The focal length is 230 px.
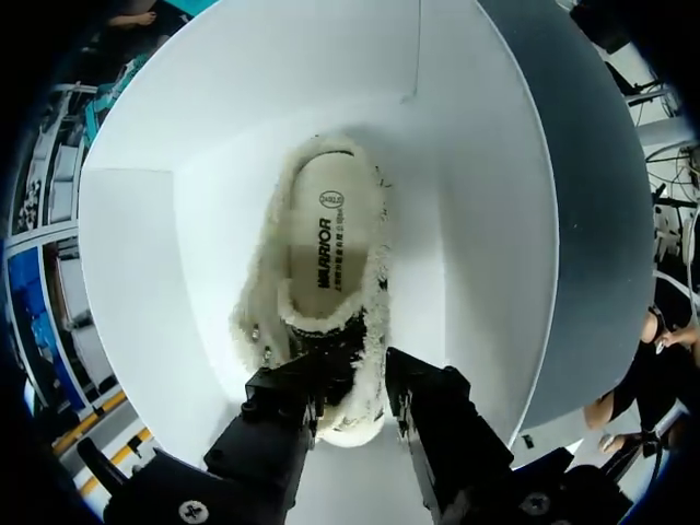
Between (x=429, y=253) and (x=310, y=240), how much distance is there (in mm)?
91

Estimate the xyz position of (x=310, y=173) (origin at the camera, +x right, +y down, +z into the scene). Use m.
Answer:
(-0.030, -0.061, 0.137)

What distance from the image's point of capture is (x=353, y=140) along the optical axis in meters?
0.166

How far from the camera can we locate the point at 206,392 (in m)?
0.229

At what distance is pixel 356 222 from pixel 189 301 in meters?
0.240

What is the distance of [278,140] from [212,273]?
0.508ft

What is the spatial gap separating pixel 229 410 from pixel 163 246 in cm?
24.9

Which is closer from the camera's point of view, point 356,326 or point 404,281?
point 356,326

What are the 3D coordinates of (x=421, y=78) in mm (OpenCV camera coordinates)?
(45, -133, 115)

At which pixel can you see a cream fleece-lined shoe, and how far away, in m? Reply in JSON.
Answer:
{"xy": [334, 263], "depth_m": 0.158}

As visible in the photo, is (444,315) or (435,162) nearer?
(435,162)

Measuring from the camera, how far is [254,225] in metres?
0.197

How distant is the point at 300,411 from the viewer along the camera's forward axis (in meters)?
0.067

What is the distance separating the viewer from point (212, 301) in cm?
22.6

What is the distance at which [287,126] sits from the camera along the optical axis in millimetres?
172

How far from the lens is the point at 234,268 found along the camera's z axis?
21.0 centimetres

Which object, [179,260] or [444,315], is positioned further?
[179,260]

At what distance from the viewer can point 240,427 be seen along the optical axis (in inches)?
2.27
